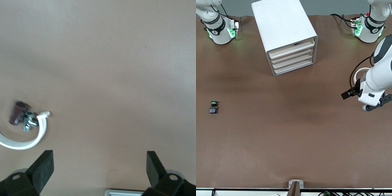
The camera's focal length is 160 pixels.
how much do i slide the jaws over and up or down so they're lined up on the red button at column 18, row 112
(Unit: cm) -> Left: 23.0 centimetres; up: 0.6 centimetres
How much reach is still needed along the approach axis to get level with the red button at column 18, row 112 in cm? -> 24.7 centimetres
